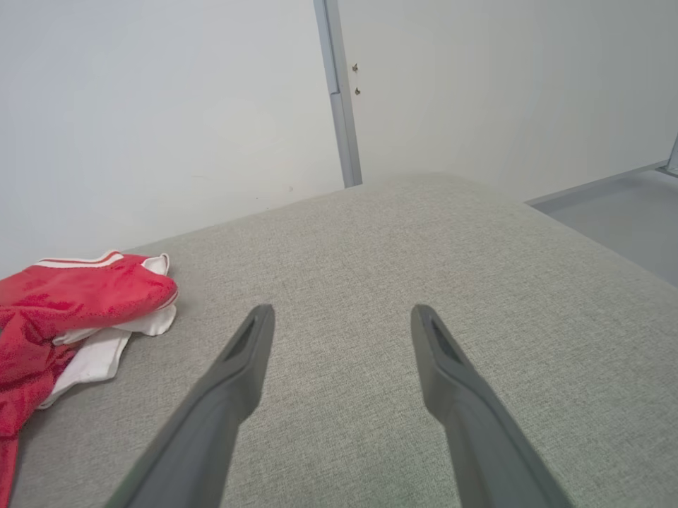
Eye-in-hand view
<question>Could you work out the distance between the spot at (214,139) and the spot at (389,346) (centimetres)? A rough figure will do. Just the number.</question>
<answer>46</answer>
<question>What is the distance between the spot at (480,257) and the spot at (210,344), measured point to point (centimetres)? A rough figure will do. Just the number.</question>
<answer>22</answer>
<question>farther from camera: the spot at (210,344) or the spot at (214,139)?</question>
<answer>spot at (214,139)</answer>
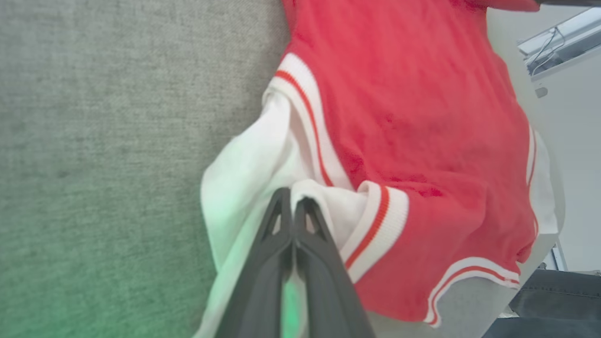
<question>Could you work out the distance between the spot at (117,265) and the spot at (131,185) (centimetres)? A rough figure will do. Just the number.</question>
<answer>2</answer>
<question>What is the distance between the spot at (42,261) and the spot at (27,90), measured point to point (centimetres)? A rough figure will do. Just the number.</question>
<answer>5</answer>
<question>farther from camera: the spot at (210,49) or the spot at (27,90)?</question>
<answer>spot at (210,49)</answer>
